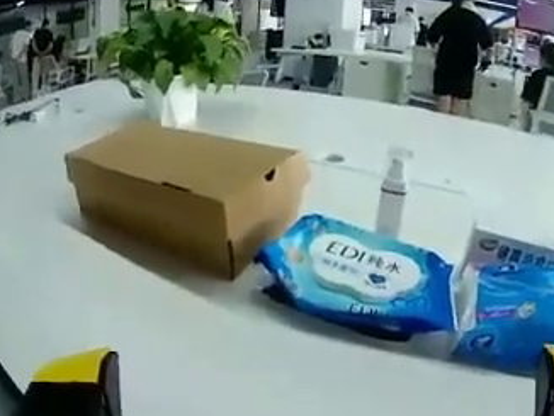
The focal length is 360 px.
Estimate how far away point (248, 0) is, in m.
5.402
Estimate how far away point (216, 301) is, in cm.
32.0
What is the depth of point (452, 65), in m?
2.588
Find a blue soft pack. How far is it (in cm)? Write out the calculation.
Position in the image: (356, 277)
Opposite edges: (264, 247), (453, 309)
Apparent size = √((453 - 264)² + (309 - 247)²) = 199 px
True size ≈ 17.7 cm
Depth = focal length · true size / apparent size = 360 · 17.7 / 199 = 32.0 cm
